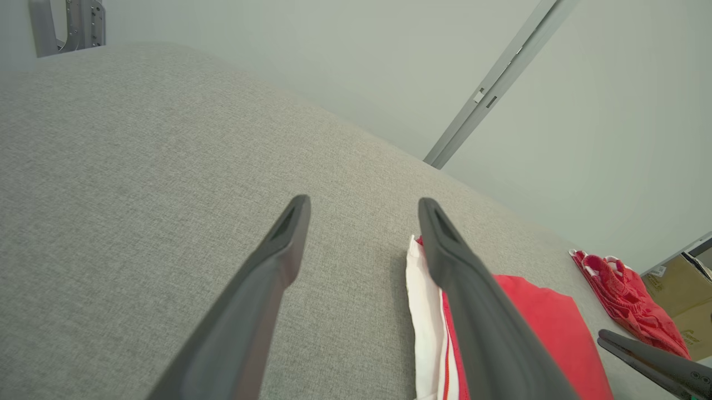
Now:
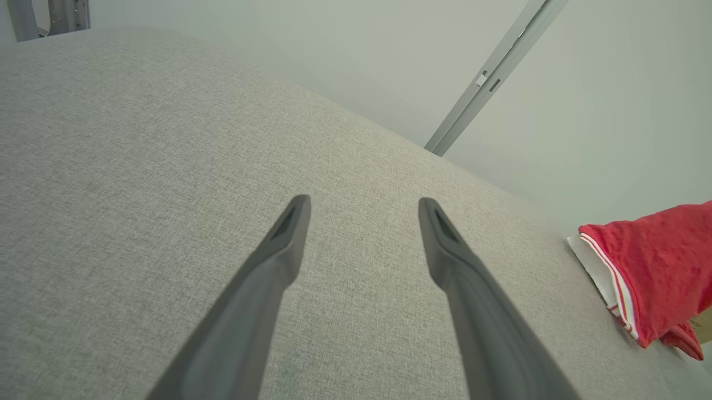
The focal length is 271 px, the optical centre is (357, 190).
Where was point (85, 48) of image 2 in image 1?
[110, 62]
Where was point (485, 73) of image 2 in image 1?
[482, 90]
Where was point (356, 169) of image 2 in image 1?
[358, 179]
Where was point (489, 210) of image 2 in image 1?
[484, 220]
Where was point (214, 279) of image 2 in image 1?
[231, 276]
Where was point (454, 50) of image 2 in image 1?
[452, 69]
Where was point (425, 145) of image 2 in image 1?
[424, 158]
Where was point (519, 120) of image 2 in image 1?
[515, 135]
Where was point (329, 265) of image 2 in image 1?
[333, 266]
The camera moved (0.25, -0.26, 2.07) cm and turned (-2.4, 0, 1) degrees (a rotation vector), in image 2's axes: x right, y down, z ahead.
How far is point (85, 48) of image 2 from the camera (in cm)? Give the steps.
Match in image 1: (110, 62)
Lens distortion: too large to triangulate
Estimated depth ≈ 27.1 cm
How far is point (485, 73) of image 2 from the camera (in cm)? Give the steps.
Match in image 1: (482, 90)
Lens distortion: small
With the camera's turn undone = (482, 90) rotated by (2.4, 0, -1) degrees = (482, 75)
Parallax in x = 482 - 485 = -3 px, too small to triangulate
Estimated depth ≈ 65.9 cm
